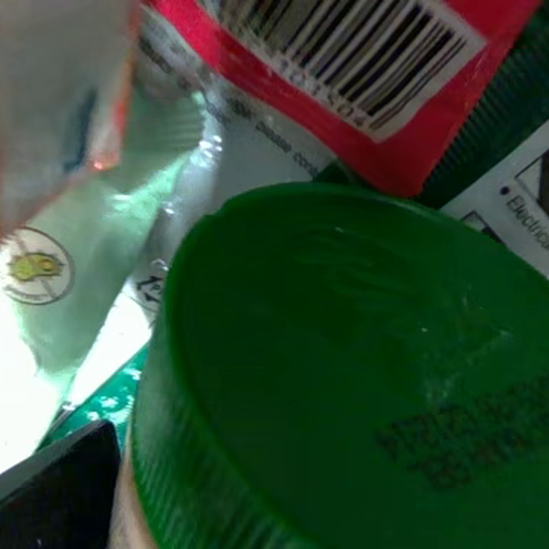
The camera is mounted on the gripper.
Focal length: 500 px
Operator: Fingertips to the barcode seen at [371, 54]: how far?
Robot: About 7.0 centimeters
